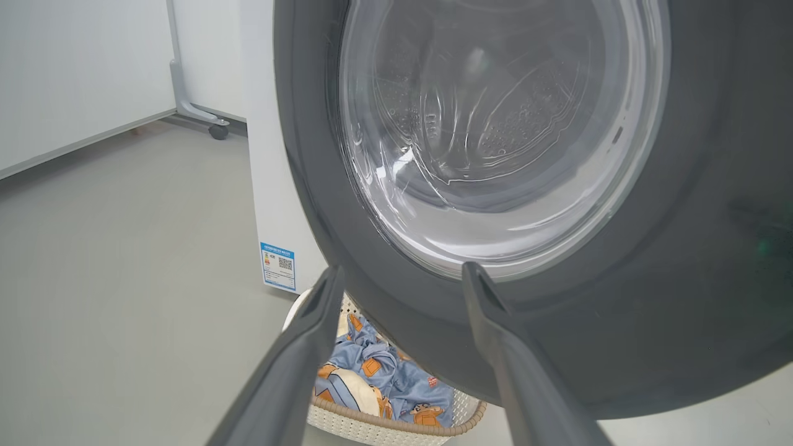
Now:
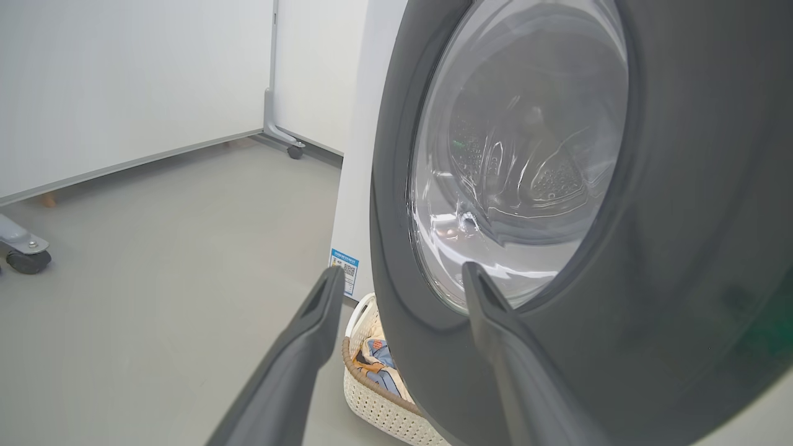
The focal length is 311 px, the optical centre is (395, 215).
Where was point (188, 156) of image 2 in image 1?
[88, 151]
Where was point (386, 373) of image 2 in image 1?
[337, 377]
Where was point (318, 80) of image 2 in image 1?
[229, 44]
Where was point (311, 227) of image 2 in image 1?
[245, 217]
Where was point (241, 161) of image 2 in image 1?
[155, 149]
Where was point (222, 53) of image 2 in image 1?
[103, 22]
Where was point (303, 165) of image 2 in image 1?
[229, 145]
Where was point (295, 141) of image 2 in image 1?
[216, 119]
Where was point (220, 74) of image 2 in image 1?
[107, 48]
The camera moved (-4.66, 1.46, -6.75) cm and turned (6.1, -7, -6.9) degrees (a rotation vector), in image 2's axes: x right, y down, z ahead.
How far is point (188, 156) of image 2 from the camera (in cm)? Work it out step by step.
Same point in image 1: (88, 151)
Lens distortion: too large to triangulate
Estimated depth ≈ 107.7 cm
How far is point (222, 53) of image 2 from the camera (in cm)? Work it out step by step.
Same point in image 1: (103, 22)
Lens distortion: too large to triangulate
Estimated depth ≈ 92.3 cm
